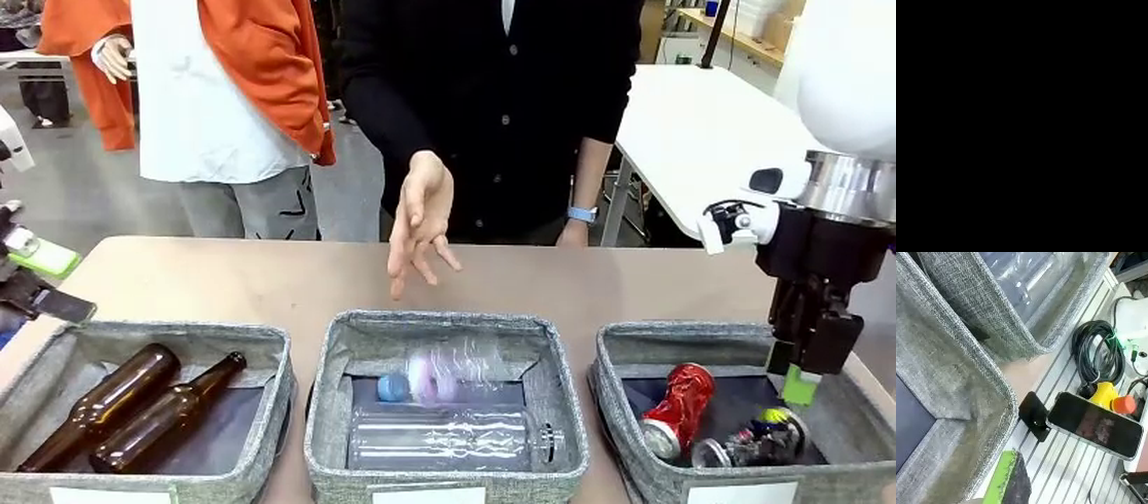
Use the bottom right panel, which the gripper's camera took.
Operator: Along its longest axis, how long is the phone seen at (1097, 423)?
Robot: At its longest, the phone seen at (1097, 423) measures roughly 16.3 cm.
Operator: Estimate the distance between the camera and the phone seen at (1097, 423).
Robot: In this image, the depth of the phone seen at (1097, 423) is roughly 62.0 cm.
